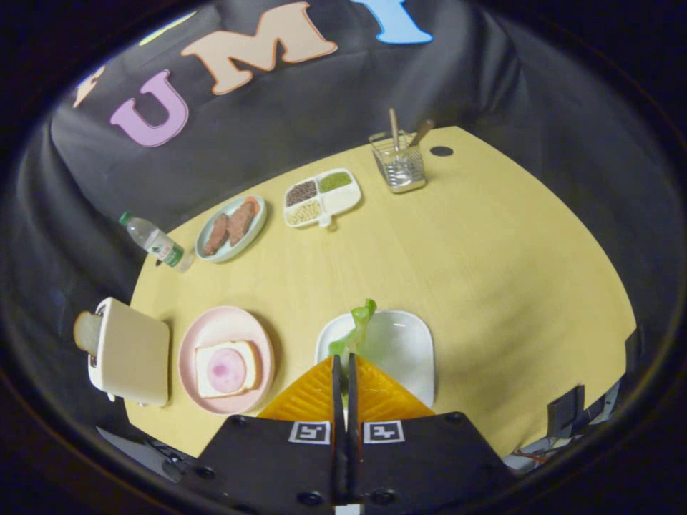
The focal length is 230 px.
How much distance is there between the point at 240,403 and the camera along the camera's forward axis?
0.811 ft

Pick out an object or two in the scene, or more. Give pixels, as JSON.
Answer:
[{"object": "greens", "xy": [358, 327]}]

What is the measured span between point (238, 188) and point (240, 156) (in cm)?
14.5

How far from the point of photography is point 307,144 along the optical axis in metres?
0.649

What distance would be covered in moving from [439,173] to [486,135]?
0.430 metres

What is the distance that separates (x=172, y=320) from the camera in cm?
41.4

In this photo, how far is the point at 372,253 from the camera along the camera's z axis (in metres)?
0.361

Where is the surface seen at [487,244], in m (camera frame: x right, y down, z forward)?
(0.213, -0.023, 0.301)

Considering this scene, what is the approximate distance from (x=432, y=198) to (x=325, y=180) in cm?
25.1

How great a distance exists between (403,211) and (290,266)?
22.7 centimetres

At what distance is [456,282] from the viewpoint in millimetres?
284

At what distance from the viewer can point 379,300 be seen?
0.307m

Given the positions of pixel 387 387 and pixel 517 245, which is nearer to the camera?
pixel 387 387

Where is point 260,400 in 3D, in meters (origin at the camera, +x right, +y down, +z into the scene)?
(-0.112, 0.216, 0.241)

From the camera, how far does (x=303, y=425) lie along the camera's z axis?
0.062m

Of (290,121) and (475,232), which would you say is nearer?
(475,232)

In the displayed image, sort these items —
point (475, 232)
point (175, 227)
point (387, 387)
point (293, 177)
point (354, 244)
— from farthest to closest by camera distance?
point (175, 227)
point (293, 177)
point (354, 244)
point (475, 232)
point (387, 387)

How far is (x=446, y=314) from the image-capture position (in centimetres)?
26.2
